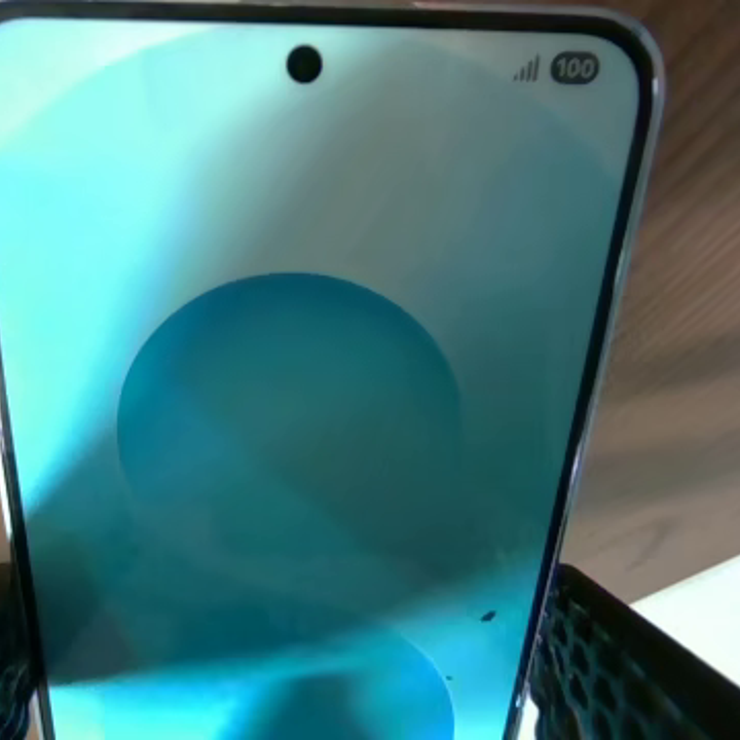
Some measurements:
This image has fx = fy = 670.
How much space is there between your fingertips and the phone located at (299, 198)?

Roughly 0.058m

